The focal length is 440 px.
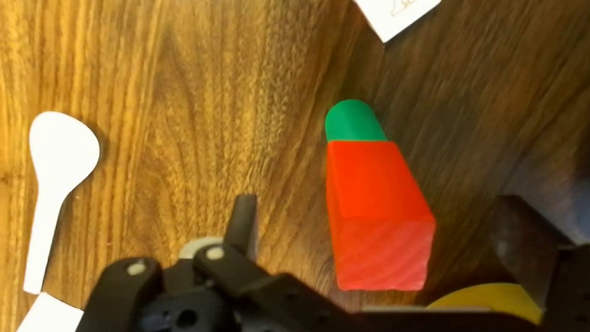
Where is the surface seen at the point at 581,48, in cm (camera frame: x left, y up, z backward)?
(-14.9, 6.1, -22.8)

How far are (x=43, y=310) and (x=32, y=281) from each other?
1.13 inches

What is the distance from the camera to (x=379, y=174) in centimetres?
16.1

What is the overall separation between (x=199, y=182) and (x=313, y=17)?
11.7cm

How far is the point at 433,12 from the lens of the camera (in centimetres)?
22.1

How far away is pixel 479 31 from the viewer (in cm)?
22.5

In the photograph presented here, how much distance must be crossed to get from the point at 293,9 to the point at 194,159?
0.336 ft

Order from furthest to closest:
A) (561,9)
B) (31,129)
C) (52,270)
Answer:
(52,270) > (31,129) > (561,9)

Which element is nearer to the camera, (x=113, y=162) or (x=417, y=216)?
(x=417, y=216)

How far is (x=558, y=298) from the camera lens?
0.091 meters

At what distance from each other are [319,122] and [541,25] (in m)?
0.123

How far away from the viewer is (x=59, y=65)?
232mm

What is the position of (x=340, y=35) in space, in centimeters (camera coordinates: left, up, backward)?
(-2.3, 6.7, -22.5)

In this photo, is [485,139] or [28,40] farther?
[485,139]

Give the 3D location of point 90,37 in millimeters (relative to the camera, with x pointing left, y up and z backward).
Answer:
(106, 66, -226)

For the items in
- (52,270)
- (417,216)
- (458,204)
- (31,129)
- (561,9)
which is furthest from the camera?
(52,270)

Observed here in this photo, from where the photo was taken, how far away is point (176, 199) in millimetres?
271

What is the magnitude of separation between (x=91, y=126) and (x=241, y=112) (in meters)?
0.086

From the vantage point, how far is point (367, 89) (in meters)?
0.239

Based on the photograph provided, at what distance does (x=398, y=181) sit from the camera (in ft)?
0.513

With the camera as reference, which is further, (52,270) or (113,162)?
(52,270)

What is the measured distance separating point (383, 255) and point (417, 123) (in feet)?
0.412

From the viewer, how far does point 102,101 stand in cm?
24.1
